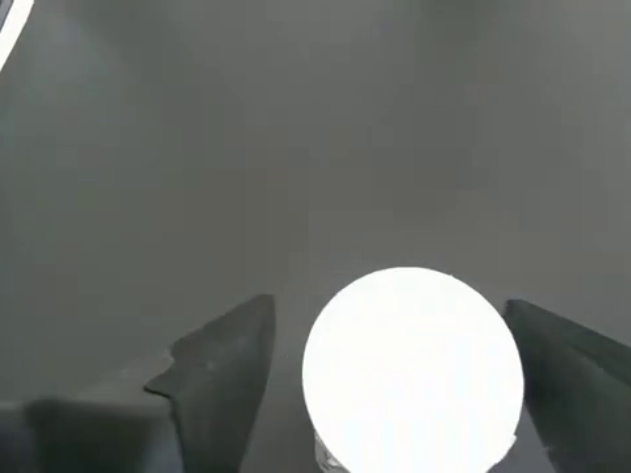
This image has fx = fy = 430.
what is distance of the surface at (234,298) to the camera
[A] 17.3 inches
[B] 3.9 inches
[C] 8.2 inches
[C] 8.2 inches
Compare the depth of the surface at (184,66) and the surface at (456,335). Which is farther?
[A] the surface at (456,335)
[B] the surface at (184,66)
[B] the surface at (184,66)
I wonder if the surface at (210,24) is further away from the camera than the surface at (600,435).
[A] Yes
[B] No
[A] Yes
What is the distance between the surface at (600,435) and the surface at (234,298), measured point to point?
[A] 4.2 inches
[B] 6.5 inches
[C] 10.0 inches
[B] 6.5 inches
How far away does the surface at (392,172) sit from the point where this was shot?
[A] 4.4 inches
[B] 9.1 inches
[B] 9.1 inches
